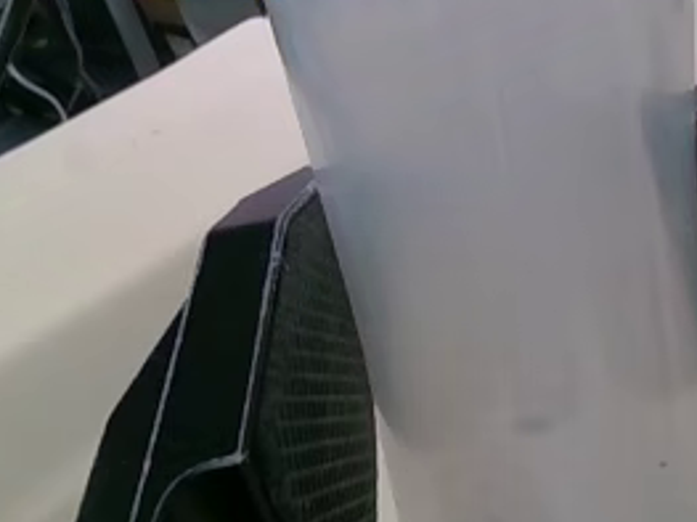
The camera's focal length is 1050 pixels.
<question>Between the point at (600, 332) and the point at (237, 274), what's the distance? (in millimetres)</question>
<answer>31mm</answer>
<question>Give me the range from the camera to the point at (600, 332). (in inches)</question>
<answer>3.5in</answer>
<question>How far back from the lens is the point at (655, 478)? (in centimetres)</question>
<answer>9.7cm</answer>
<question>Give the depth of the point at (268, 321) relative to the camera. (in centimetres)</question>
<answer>7.5cm</answer>
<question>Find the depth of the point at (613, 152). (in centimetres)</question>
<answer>8.2cm</answer>
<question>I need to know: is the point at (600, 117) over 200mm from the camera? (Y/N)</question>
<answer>N</answer>
